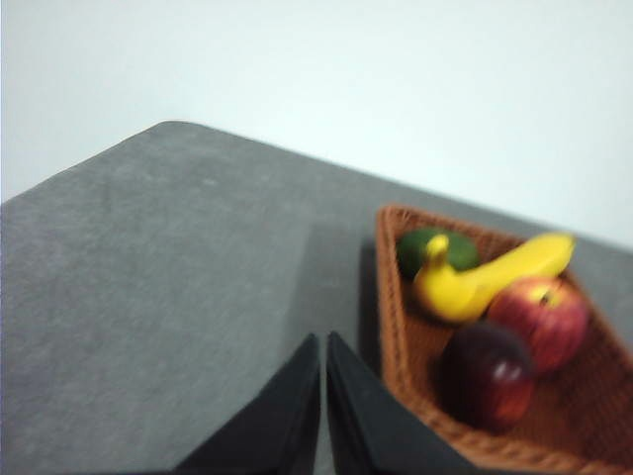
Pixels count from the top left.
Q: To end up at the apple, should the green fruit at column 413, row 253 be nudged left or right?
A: Right.
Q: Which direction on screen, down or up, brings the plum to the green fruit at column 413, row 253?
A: Up.
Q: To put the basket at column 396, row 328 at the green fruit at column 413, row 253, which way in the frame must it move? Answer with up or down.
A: Up.
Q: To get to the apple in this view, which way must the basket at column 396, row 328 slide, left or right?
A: Right.
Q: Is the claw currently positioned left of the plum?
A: Yes.
